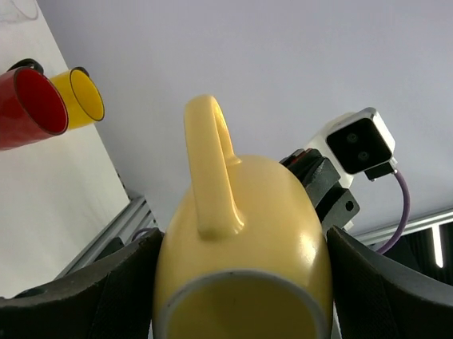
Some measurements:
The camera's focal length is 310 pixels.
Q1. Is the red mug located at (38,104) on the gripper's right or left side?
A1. Left

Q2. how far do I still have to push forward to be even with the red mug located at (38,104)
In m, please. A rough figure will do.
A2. 0.29 meters

